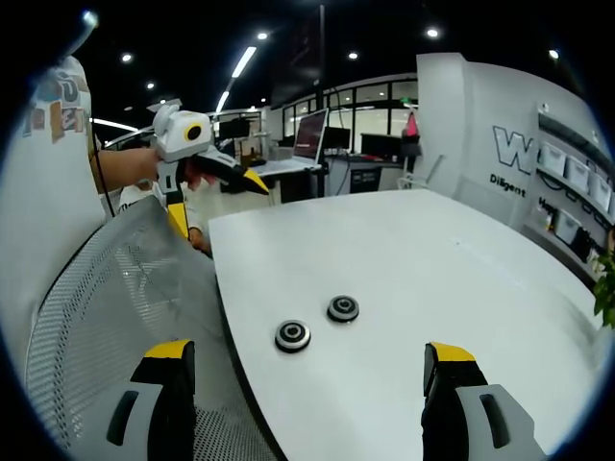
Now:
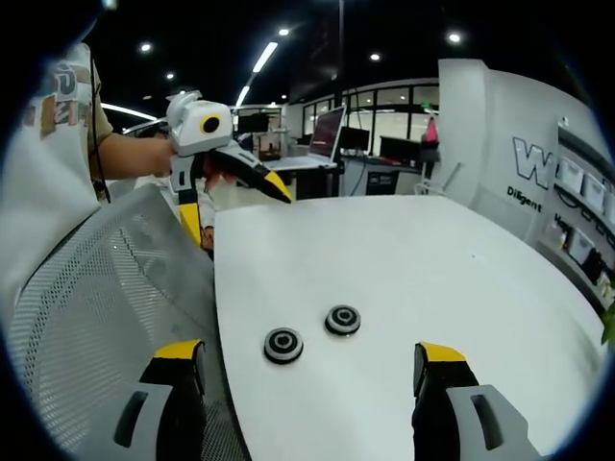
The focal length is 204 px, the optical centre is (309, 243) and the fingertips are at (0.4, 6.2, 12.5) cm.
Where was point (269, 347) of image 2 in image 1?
[280, 337]
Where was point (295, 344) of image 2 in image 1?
[303, 333]
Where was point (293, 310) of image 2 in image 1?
[296, 303]
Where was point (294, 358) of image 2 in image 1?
[303, 347]
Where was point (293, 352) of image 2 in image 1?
[302, 341]
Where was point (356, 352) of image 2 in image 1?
[358, 339]
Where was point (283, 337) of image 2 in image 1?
[293, 328]
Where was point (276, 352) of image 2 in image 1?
[286, 342]
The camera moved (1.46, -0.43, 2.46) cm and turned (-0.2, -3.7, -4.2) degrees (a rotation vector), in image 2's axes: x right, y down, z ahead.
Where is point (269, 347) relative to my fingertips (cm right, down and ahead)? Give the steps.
In image 1: (280, 337)
Lens distortion: large, but it has little effect on this depth
Corrected for the turn = (280, 337) rotated by (0.2, 3.7, 4.2) degrees = (287, 334)
Disparity in x = 287 − 269 = 18 px
Pixels from centre = 287 − 309 = -22 px
Depth = (focal length × move right − pixels from centre × move ahead) / disparity = (204 × 1.46 − (-22) × 2.46) / 18 = (297.84 − (-54.12)) / 18 = 351.96 / 18 = 19.6 cm
Right of the camera ≈ -4.3 cm
Down from the camera ≈ 11.1 cm
Offset = (right, down, depth) − fingertips = (-4.3, 11.1, 19.6) − (0.4, 6.2, 12.5) = (-4.7, 4.9, 7.1) cm
Would the fingertips close on that exact spot? no
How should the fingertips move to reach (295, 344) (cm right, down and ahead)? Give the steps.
In image 1: (303, 333)
Lens distortion: small
Corrected for the turn = (303, 333) rotated by (0.2, 3.7, 4.2) degrees = (310, 332)
Disparity in x = 310 − 295 = 15 px
Pixels from centre = 310 − 309 = 1 px
Depth = (focal length × move right − pixels from centre × move ahead) / disparity = (204 × 1.46 − 1 × 2.46) / 15 = (297.84 − 2.46) / 15 = 295.38 / 15 = 19.7 cm
Right of the camera ≈ -1.5 cm
Down from the camera ≈ 10.7 cm
Offset = (right, down, depth) − fingertips = (-1.5, 10.7, 19.7) − (0.4, 6.2, 12.5) = (-1.9, 4.5, 7.2) cm
Would the fingertips close on that exact spot? no
